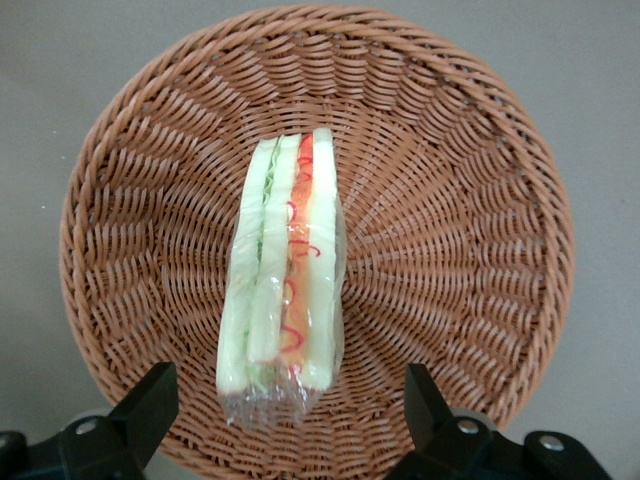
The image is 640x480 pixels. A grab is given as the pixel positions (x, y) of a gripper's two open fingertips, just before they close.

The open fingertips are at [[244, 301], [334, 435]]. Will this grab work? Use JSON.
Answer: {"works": false, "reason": "slips"}

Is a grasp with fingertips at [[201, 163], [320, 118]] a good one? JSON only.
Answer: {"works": false, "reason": "slips"}

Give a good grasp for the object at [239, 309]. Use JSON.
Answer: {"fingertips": [[204, 294], [360, 284]]}

